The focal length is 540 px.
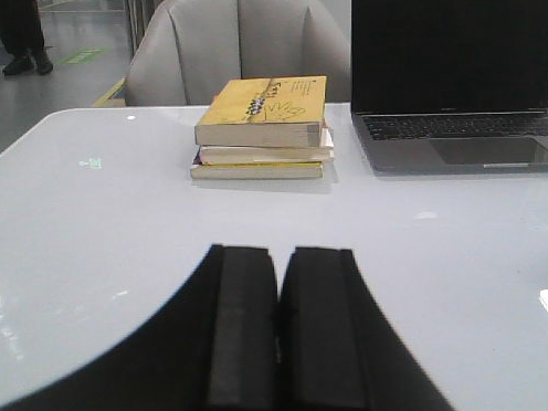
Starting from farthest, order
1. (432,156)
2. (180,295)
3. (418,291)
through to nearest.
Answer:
(432,156) → (418,291) → (180,295)

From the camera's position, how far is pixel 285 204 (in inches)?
22.34

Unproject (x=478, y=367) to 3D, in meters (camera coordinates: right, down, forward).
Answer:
(0.132, 0.103, 0.359)

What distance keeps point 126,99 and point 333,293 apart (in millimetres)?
998

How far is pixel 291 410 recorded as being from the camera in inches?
2.90

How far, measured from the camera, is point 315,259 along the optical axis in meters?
0.110

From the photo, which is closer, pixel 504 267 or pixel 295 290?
pixel 295 290

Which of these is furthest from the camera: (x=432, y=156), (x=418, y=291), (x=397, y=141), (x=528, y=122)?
(x=528, y=122)

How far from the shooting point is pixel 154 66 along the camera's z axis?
3.443 feet

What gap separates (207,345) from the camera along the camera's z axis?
84 mm

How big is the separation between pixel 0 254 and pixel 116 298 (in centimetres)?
13.9

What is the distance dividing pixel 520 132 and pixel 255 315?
0.719 meters

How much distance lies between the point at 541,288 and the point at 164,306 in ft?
1.343

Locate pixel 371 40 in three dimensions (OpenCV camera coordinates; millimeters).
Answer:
(142, -240, 772)

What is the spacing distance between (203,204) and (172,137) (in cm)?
22.3

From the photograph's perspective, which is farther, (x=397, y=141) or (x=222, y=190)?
(x=397, y=141)

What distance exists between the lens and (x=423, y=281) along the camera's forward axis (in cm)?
44.3

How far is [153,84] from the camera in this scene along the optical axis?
3.426 feet

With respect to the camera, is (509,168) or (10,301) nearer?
(10,301)

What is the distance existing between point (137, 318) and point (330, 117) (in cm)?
50.6

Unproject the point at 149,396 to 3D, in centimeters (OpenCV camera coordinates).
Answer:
(-1.6, 2.4, 7.1)

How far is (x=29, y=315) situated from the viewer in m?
0.417

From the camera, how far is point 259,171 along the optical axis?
24.41 inches
